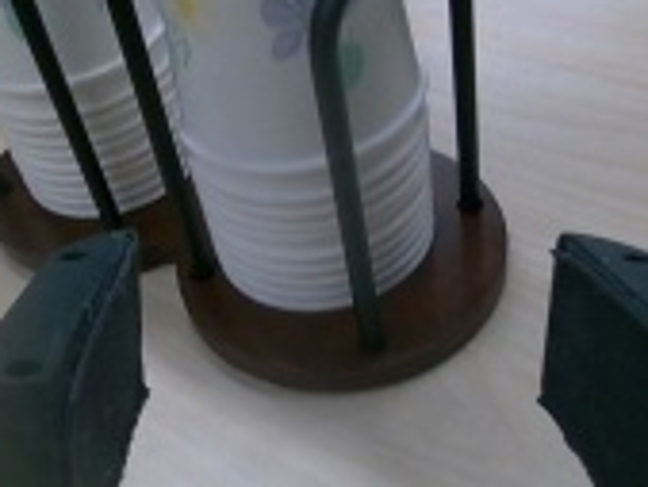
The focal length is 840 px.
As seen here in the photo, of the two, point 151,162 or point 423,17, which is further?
point 423,17

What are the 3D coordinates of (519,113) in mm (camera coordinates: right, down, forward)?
(75, -50, 327)

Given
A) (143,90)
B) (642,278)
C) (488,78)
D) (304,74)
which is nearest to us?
(642,278)

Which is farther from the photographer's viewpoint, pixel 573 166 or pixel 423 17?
pixel 423 17

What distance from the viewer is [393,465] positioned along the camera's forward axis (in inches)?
8.90

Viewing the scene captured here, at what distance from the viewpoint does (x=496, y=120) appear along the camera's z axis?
326mm

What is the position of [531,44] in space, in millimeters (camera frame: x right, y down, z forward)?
(88, -85, 360)

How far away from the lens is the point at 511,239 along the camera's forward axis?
0.918 feet

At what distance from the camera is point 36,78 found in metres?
0.257

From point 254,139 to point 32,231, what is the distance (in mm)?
124

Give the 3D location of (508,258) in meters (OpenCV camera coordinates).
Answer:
(0.059, 0.005, 0.273)

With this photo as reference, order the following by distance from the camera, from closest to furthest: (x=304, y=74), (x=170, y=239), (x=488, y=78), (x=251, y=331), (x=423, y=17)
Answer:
(x=304, y=74), (x=251, y=331), (x=170, y=239), (x=488, y=78), (x=423, y=17)

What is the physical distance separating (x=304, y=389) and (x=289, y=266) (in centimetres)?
3.6

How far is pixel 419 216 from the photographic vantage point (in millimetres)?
251

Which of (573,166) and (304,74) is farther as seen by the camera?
(573,166)

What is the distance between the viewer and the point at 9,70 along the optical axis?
0.257m

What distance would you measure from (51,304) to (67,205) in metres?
0.224

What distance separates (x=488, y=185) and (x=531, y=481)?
0.378 ft

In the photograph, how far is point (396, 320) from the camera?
24.6 centimetres

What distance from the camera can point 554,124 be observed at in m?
0.319

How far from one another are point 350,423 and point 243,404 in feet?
0.108

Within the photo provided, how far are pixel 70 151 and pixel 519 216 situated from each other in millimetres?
153

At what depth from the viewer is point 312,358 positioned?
241mm
